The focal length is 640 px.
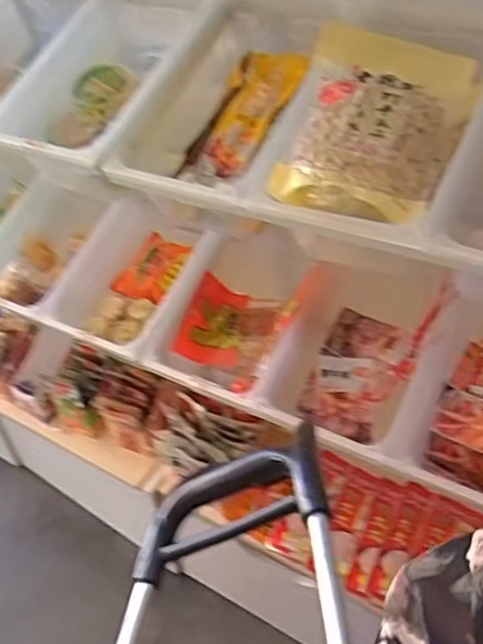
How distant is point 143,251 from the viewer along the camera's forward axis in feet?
3.74

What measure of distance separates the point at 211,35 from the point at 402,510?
29.73 inches

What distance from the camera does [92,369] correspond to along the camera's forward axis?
1.15 m

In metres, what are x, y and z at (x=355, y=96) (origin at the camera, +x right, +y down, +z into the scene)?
(0.119, -0.236, 0.674)

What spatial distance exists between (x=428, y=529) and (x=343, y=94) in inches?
25.68

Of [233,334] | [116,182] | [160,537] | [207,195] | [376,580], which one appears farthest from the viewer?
[233,334]

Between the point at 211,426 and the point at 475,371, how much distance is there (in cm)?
41.4

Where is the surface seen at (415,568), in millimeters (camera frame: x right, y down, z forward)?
(85, 121, 315)

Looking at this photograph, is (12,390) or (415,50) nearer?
(415,50)

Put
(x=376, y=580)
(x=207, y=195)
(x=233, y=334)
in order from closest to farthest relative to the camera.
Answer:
(x=207, y=195), (x=376, y=580), (x=233, y=334)

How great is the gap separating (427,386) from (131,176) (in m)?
0.44

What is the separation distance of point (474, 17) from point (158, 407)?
0.73 m

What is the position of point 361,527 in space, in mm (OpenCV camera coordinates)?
(188, 321, 1004)

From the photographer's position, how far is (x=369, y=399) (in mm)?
881

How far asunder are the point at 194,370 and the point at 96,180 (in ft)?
1.14

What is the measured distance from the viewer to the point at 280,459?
23.27 inches

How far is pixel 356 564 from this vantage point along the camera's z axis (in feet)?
3.15

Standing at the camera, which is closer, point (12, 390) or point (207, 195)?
point (207, 195)

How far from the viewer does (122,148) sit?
30.81 inches

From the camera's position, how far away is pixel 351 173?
0.62 m

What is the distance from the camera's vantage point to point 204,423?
3.411ft

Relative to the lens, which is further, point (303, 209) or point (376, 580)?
point (376, 580)

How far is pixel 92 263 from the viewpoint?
1.11 meters
